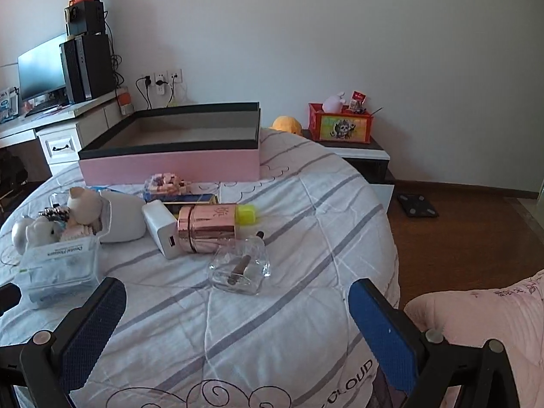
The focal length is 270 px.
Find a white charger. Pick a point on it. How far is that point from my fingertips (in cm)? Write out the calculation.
Where the fingertips would meet: pixel (237, 279), depth ≈ 12.9 cm
White charger: pixel (163, 227), depth ≈ 23.2 cm
Ahead = object depth - fingertip depth = 23.2 - 12.9 = 10.3 cm
Right of the fingertips ≈ -6.6 cm
Down from the fingertips ≈ -1.7 cm
Total distance = sqrt(ahead^2 + right^2 + down^2) = sqrt(10.3^2 + (-6.6)^2 + (-1.7)^2) = 12.4 cm
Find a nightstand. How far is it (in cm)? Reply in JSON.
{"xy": [357, 156], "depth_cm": 117.5}
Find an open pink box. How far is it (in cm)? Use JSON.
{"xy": [171, 165], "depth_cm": 35.8}
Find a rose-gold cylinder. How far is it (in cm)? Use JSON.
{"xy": [207, 229], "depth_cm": 23.1}
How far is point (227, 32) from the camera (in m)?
1.25
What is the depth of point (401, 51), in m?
1.15
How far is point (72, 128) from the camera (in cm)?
105.4
